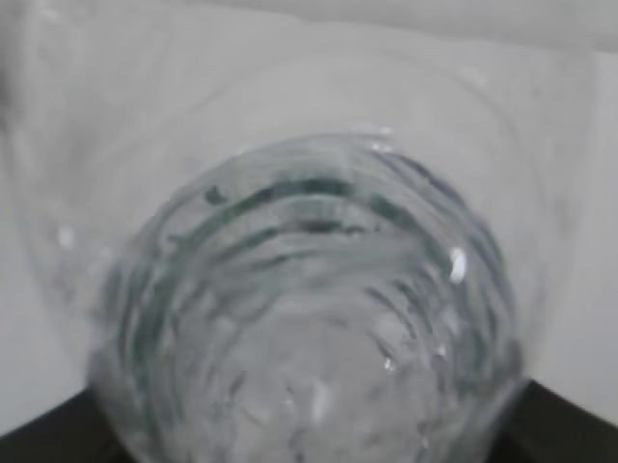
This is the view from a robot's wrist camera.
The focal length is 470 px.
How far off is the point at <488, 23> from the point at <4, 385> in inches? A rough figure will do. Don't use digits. sixteen inches
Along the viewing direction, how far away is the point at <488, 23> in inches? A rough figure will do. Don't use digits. fifteen inches
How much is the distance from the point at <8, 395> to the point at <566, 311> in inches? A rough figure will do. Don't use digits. ten inches
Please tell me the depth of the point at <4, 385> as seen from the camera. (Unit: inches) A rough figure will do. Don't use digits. eight inches
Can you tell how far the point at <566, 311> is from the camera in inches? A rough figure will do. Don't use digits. nine inches
